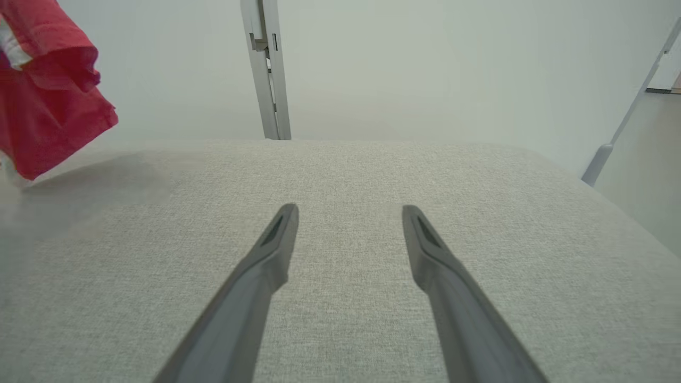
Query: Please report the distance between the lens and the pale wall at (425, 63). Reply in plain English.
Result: I'd say 640 millimeters.
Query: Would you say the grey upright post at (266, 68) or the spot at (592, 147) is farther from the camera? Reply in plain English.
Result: The spot at (592, 147) is farther.
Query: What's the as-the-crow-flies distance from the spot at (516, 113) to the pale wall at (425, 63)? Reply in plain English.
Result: Straight line: 297 millimeters.
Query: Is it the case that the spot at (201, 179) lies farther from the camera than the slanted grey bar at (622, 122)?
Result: nope
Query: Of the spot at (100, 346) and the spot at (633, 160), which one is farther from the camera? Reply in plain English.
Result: The farther one is the spot at (633, 160).
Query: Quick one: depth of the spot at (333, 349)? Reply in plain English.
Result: I'd say 167 millimeters.
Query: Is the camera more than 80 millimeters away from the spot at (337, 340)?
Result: yep
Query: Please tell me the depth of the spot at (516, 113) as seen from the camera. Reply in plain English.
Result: Roughly 708 millimeters.
